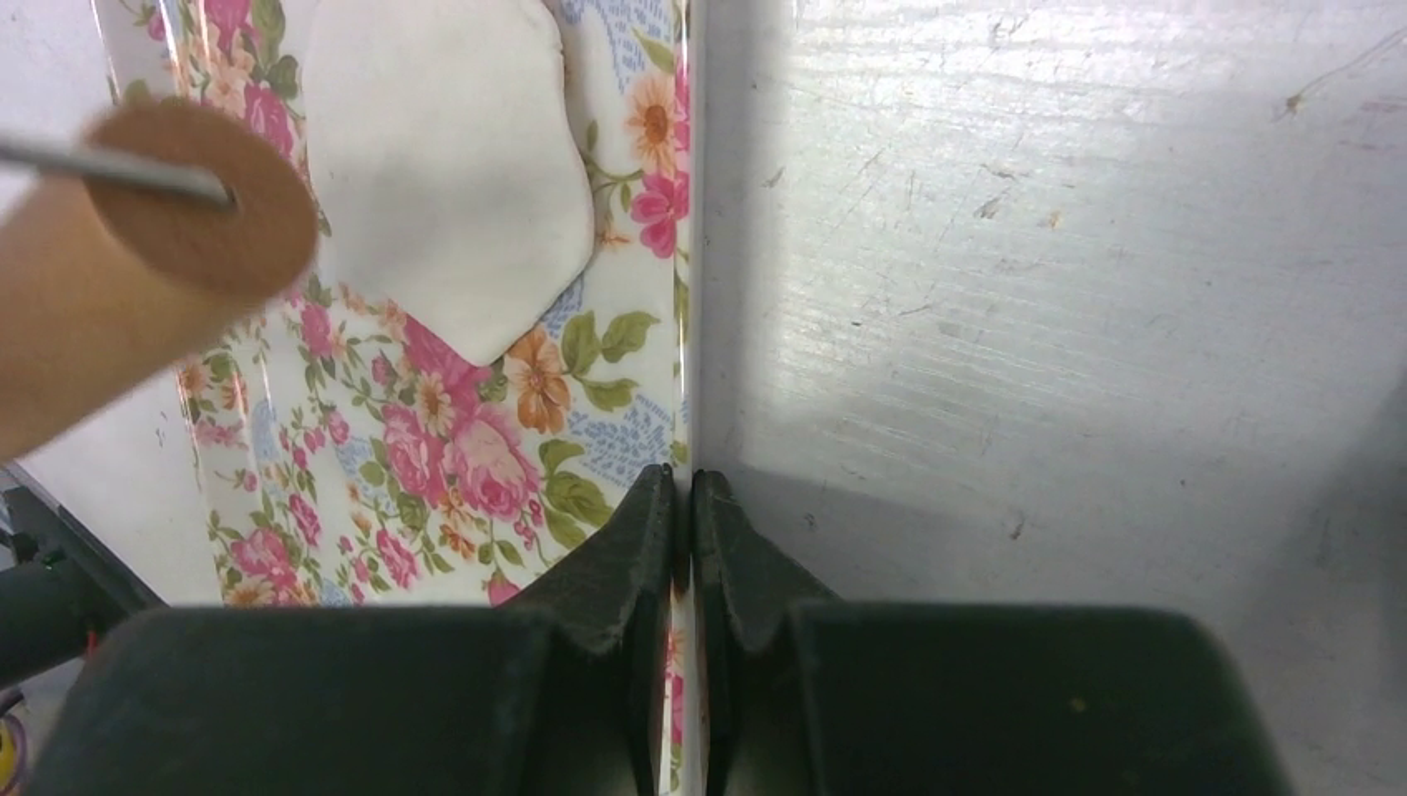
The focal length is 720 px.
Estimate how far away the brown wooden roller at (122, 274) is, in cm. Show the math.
Physical size ≈ 3.3 cm
Edge pixels: (65, 178), (174, 360)
Size in the image = √((174 - 65)² + (360 - 178)²) = 212 px
Depth = focal length × physical size / size in the image = 720 × 3.3 / 212 = 11.2 cm
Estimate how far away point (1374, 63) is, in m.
0.083
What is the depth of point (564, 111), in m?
0.140
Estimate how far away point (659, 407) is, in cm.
14.9
